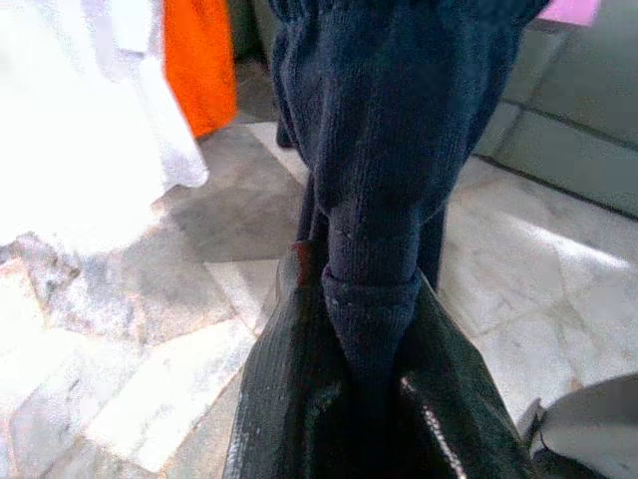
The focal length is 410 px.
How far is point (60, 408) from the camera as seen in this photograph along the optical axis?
0.690 metres

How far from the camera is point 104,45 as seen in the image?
62.8cm

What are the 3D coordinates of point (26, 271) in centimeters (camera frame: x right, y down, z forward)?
(-61.9, 7.2, 83.6)

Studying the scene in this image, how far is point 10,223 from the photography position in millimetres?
769

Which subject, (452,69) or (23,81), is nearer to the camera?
(452,69)

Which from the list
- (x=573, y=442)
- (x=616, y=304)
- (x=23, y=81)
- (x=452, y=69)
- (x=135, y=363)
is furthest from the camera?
(x=616, y=304)

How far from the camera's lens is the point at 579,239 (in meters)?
0.968

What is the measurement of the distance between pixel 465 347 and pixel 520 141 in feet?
3.462

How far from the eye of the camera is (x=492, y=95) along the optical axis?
64mm

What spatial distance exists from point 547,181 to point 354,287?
115.2 centimetres

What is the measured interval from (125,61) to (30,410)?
61.5cm

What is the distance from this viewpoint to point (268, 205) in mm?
963

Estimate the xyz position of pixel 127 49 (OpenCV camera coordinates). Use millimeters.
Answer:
(-308, -299, 632)

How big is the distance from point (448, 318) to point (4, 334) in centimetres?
95.0

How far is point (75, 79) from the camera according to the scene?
64.8 cm

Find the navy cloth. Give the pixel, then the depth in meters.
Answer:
(380, 201), 0.059 meters

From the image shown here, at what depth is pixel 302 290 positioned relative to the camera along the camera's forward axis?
0.071 m

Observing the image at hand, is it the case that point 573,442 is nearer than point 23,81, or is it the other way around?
point 573,442
